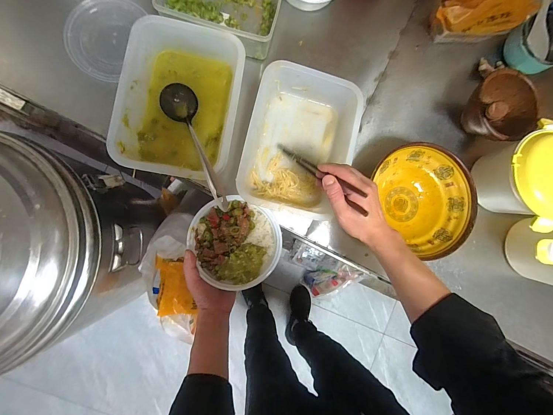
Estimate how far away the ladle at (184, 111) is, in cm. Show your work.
Edge pixels: (160, 92), (228, 208)
Physical span ≈ 25.3 cm
Apparent span = √((228 − 160)² + (208 − 92)²) = 134 px
Focal length ≈ 250 px
Depth = focal length × physical span / apparent span = 250 × 25.3 / 134 = 47.2 cm
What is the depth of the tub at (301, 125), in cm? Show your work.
Edge pixels: (319, 70), (282, 212)
Physical span ≈ 30.2 cm
Apparent span = √((319 − 282)² + (212 − 70)²) = 147 px
Depth = focal length × physical span / apparent span = 250 × 30.2 / 147 = 51.4 cm
